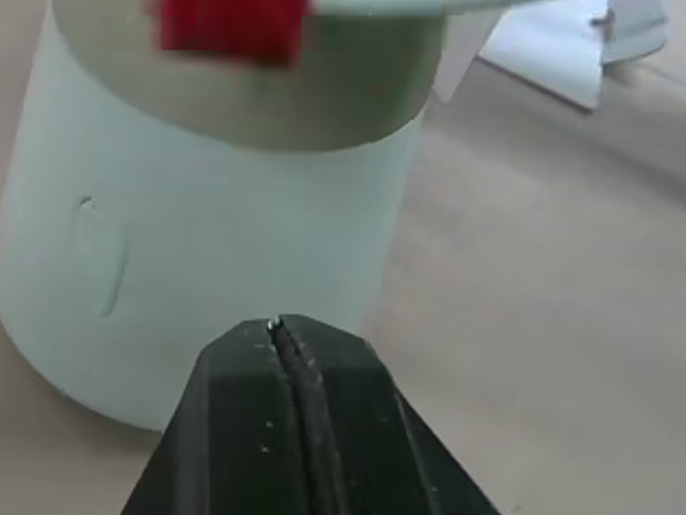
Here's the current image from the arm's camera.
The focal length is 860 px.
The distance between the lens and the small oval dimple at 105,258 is 13.2 cm.
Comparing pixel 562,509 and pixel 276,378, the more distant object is pixel 562,509.
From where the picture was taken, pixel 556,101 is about 33.0 cm away.
